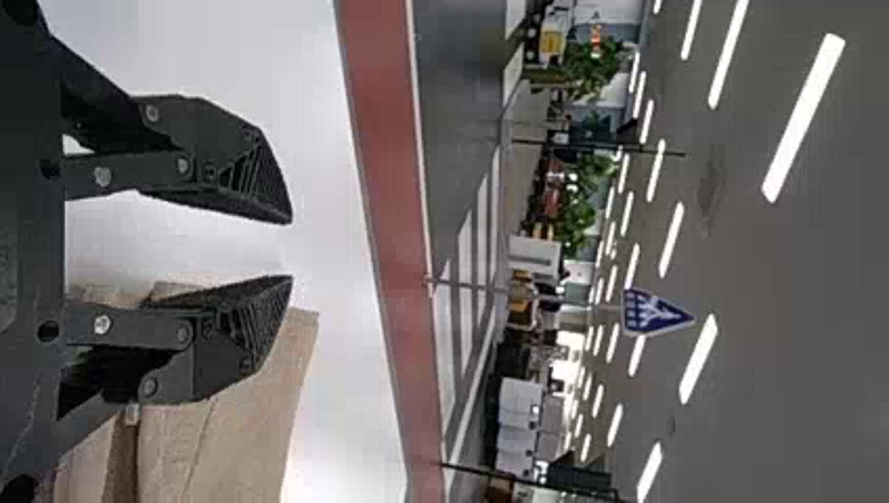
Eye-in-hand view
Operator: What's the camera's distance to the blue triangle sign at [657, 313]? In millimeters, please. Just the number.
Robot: 3205
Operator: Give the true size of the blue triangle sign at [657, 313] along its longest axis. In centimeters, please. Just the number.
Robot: 41.4
